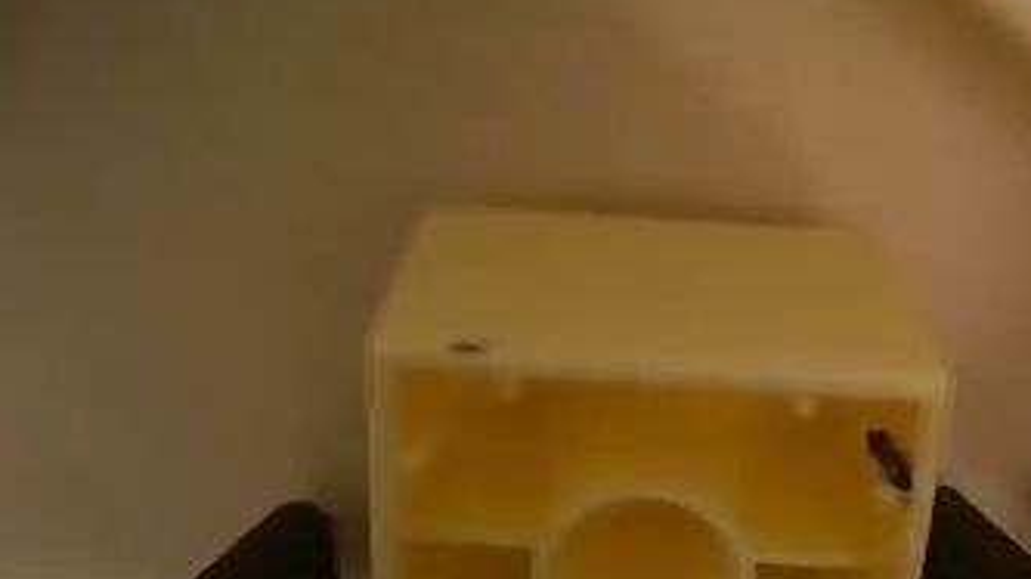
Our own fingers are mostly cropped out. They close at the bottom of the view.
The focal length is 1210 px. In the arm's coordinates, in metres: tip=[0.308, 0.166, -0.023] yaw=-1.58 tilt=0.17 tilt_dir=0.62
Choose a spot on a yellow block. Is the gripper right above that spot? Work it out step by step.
Yellow block: at (648, 295)
Where the gripper would land: (617, 561)
Gap right in the image ≈ 0.004 m
Gap up in the image ≈ 0.028 m
Image right, in the arm's axes = (cos(yaw), sin(yaw)) = (cos(-1.58), sin(-1.58)) = (-0.009, -1.000)
Image up, in the arm's axes = (-sin(yaw), cos(yaw)) = (1.000, -0.009)
Move = gap right * image right + gap up * image up = 0.004 * (-0.009, -1.000) + 0.028 * (1.000, -0.009) = (0.028, -0.004) m
Goal = tip + move = (0.308, 0.166) + (0.028, -0.004) = (0.336, 0.162) m
Length of the move = sqrt(0.028^2 + (-0.004)^2) = 0.028 m
Lined up (within 0.02 m)? 0.028 >= 0.02, so no
